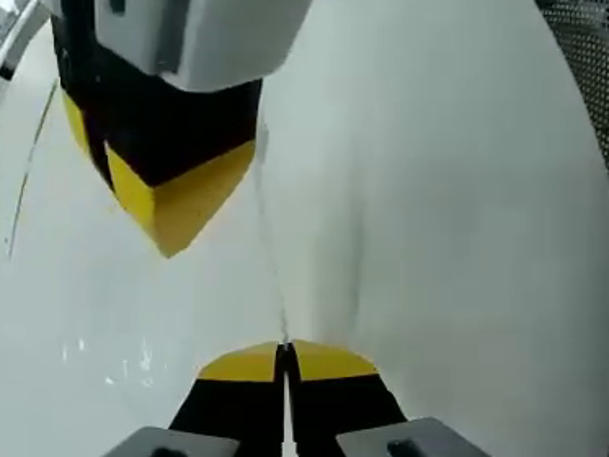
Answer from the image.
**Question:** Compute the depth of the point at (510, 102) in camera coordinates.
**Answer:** ~0.129 meters

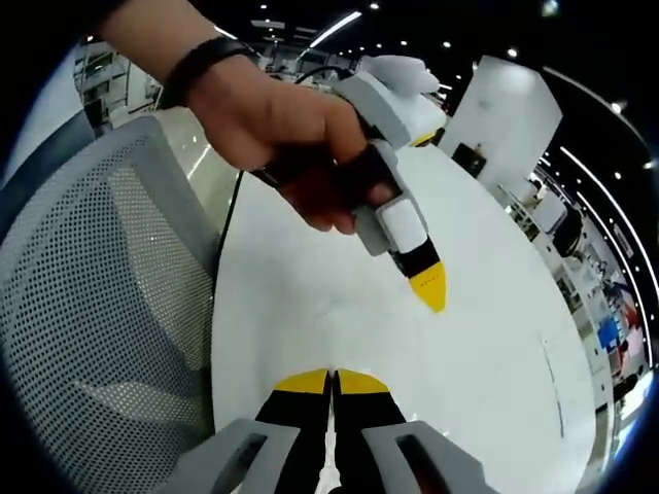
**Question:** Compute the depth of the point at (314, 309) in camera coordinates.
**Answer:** ~0.208 meters

